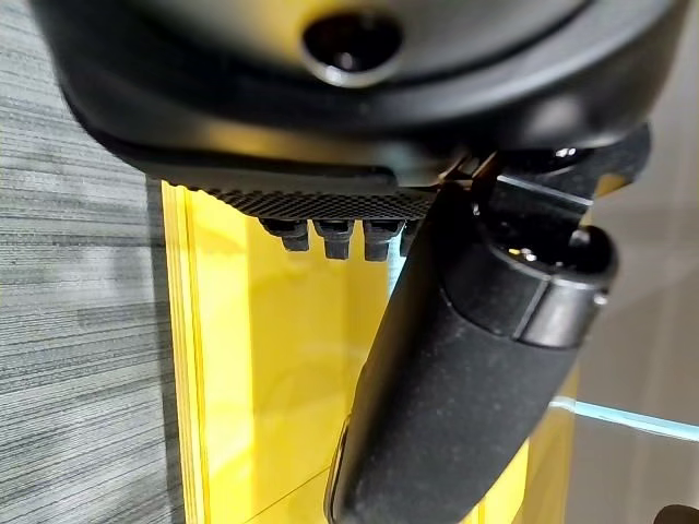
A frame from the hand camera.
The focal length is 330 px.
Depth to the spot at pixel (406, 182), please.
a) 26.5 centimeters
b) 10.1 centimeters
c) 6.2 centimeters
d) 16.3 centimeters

c

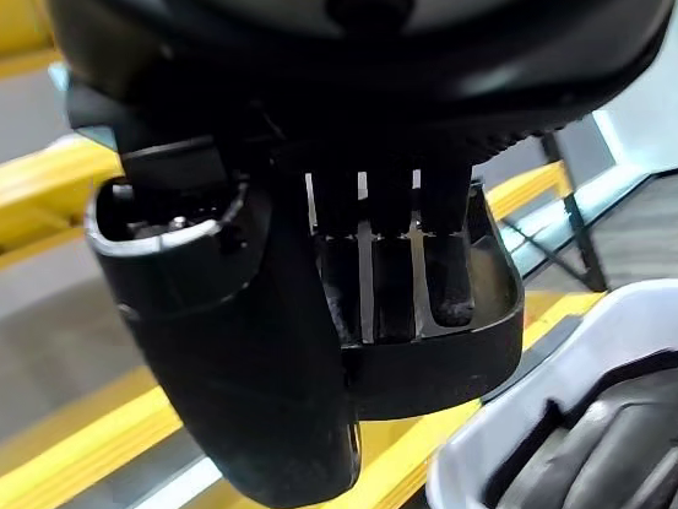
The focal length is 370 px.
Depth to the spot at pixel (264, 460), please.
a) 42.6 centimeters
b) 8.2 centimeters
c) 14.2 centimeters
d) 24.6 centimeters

b

